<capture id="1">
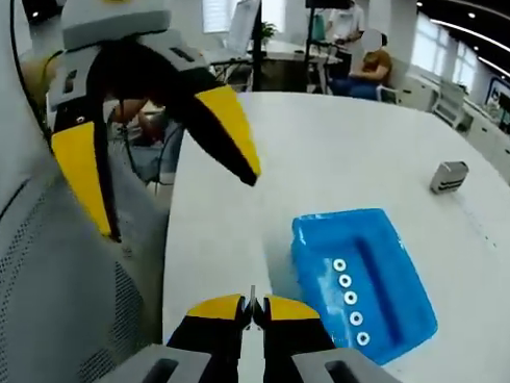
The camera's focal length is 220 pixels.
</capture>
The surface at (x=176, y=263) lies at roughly 234 mm from the camera.
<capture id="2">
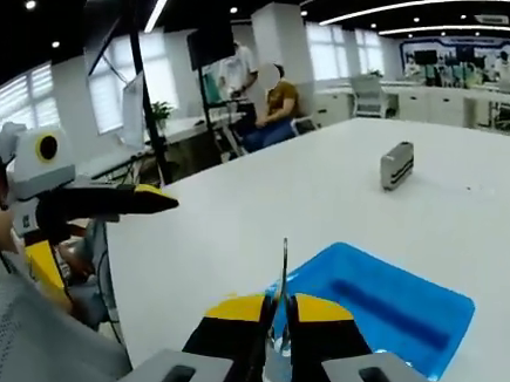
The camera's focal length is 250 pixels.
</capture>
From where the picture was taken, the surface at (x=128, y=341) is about 230 mm away.
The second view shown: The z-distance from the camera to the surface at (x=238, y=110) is 2395 mm.
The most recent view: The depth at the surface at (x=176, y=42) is 3643 mm.
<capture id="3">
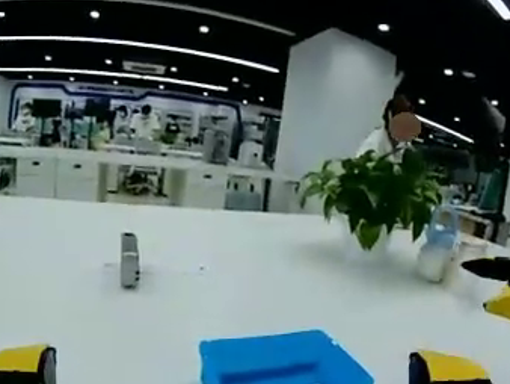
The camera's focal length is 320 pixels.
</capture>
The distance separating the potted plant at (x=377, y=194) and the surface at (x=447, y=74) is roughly 3945 mm.
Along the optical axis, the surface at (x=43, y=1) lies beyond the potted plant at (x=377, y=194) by 2087 mm.
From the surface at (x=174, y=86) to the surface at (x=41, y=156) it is 3417 mm.
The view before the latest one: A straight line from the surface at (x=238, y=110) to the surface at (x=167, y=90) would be 2151 mm long.
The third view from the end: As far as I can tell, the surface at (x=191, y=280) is 221 mm from the camera.
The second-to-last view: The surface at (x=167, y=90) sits 3807 mm from the camera.
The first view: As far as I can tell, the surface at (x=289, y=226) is 285 mm from the camera.
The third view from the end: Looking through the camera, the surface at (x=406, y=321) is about 162 mm away.
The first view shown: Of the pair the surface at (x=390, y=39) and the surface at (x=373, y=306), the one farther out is the surface at (x=390, y=39).
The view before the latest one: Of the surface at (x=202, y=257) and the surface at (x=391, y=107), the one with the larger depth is the surface at (x=391, y=107).
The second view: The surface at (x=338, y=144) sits 764 mm from the camera.
